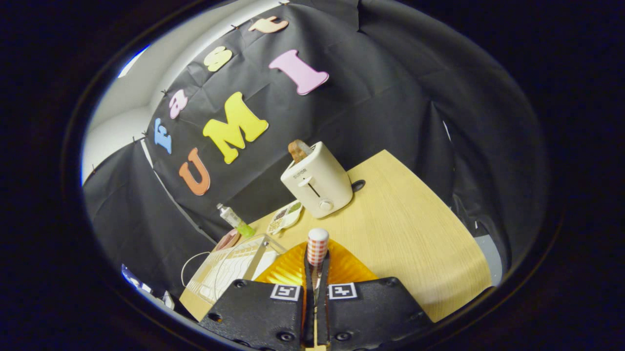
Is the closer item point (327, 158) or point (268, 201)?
point (327, 158)

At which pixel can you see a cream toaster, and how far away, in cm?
[318, 185], 34.8 cm

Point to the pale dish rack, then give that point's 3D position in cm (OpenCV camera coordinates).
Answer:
(230,270), at (-28.3, 34.0, 36.6)

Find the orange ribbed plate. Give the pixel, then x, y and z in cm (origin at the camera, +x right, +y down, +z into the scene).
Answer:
(346,268), at (2.0, 7.0, 8.9)

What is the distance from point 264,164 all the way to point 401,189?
629 millimetres

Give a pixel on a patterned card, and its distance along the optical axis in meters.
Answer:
(284, 218), 0.528 meters

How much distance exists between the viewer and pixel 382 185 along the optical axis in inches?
14.75

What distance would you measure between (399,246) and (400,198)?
0.423 feet

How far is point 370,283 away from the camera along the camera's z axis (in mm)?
62

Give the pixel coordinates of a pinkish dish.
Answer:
(227,239)

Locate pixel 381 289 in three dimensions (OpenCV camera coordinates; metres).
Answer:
(0.034, 0.066, 0.056)

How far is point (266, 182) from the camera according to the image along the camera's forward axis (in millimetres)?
778

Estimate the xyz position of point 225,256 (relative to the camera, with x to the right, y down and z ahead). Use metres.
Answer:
(-0.355, 0.342, 0.460)

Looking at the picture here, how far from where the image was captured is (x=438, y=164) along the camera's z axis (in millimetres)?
623

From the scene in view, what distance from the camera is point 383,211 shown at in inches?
11.18

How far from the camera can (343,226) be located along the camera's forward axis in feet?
1.043

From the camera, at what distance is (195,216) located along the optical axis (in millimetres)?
937

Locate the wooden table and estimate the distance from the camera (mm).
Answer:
(414, 234), 186 mm

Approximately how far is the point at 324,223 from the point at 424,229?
0.797 ft

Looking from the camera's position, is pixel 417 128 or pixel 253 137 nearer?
pixel 417 128

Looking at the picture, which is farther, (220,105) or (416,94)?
(220,105)

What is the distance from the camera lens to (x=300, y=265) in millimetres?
95

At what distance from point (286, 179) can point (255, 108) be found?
1.732 ft
